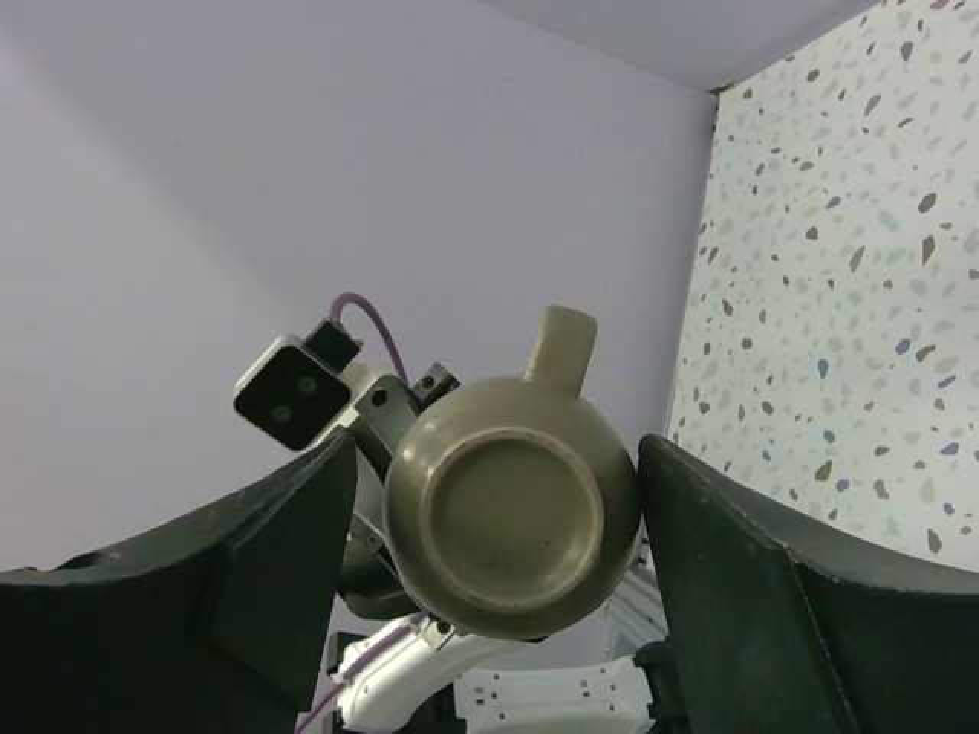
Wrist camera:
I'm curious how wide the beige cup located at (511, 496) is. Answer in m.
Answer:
0.057
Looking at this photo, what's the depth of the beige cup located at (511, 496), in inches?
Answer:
5.1
